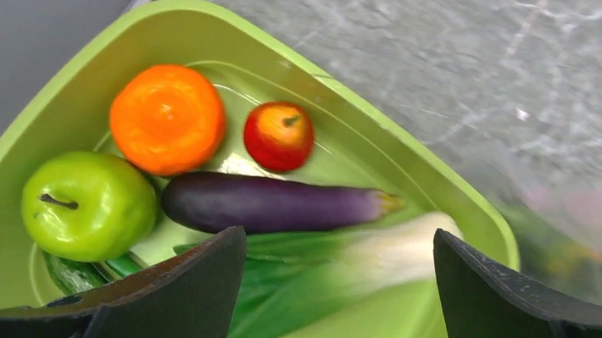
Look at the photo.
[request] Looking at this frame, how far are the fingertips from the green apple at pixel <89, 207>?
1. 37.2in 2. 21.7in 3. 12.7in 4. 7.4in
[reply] 4. 7.4in
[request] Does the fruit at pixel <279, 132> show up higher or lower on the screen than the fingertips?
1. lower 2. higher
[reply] 2. higher
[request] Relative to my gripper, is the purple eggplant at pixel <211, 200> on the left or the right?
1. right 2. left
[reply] 2. left
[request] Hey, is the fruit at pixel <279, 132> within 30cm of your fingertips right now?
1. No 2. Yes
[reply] 2. Yes
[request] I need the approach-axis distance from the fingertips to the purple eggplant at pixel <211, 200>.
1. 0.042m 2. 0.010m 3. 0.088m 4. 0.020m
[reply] 3. 0.088m
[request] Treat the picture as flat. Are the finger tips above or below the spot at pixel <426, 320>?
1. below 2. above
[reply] 2. above
